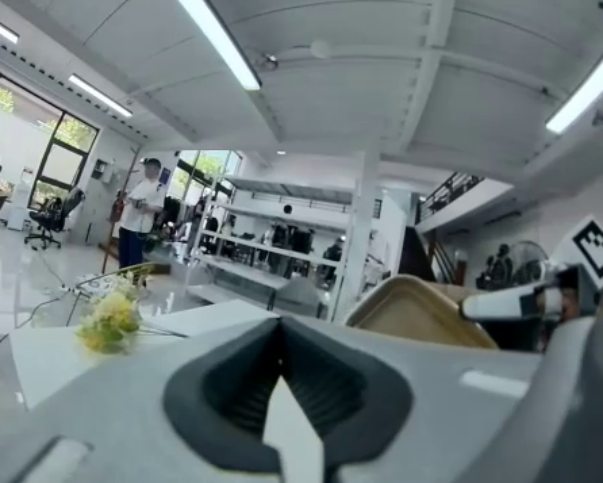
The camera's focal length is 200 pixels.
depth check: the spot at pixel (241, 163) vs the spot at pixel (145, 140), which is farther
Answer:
The spot at pixel (241, 163).
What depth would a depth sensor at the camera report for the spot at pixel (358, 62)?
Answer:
About 159 cm.
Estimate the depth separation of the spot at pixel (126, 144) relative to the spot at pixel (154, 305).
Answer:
About 117 cm.
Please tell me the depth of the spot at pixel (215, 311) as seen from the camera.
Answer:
About 70 cm.
